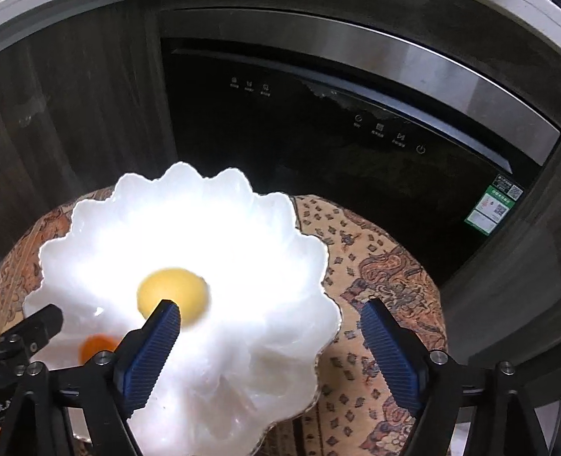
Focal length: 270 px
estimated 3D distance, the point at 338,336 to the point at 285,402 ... 10 centimeters
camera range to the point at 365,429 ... 18 centimeters
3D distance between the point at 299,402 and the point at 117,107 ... 53 centimeters
